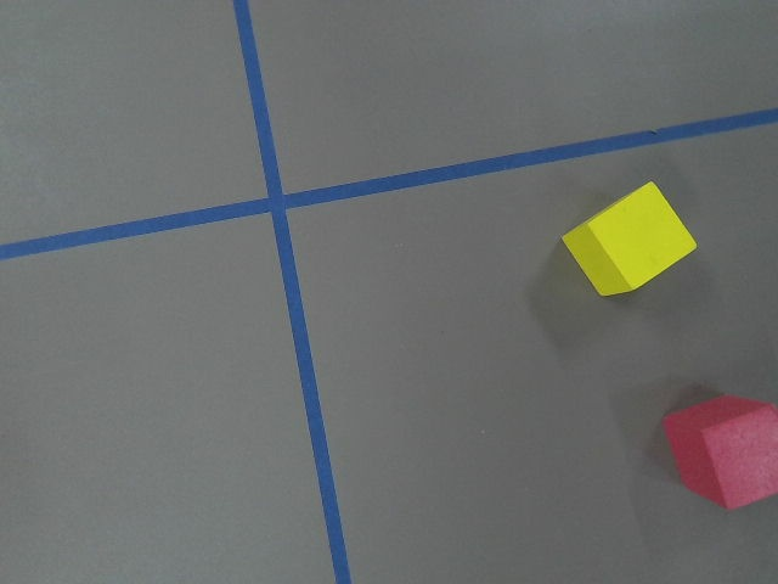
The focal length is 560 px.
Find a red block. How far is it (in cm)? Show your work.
Position in the image: (722, 438)
Opposite edges: (714, 399), (749, 503)
Apparent size = sqrt((749 - 714)^2 + (503 - 399)^2) = 110 px
Actual size: about 6.8 cm
Depth = focal length * actual size / apparent size = 560 * 6.8 / 110 = 34.6 cm
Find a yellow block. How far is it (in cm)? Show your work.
Position in the image: (636, 237)
Opposite edges: (585, 272), (674, 212)
Apparent size = sqrt((674 - 585)^2 + (272 - 212)^2) = 107 px
Actual size: about 6.5 cm
Depth = focal length * actual size / apparent size = 560 * 6.5 / 107 = 34.0 cm
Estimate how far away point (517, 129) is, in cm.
39.6
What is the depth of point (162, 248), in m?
0.386
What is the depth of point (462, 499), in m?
0.383
